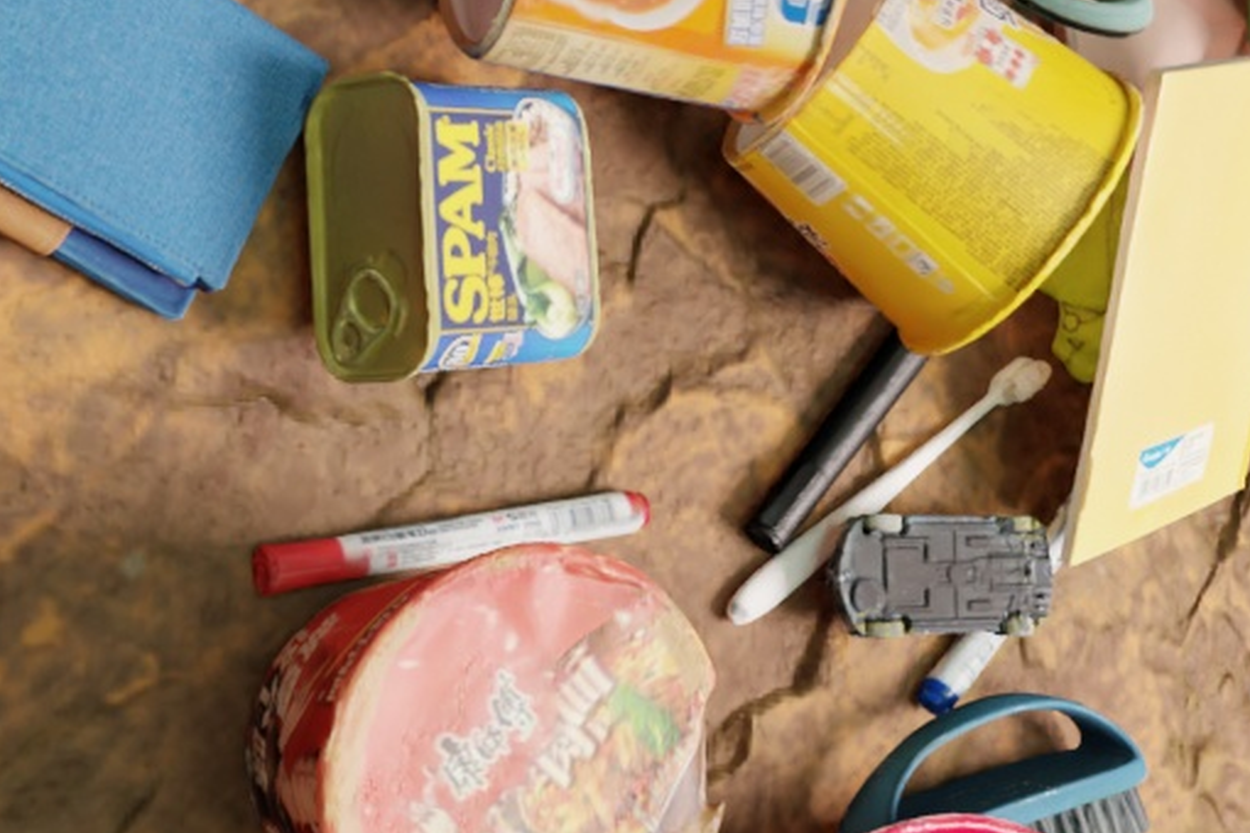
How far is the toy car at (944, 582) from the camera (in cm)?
88.4
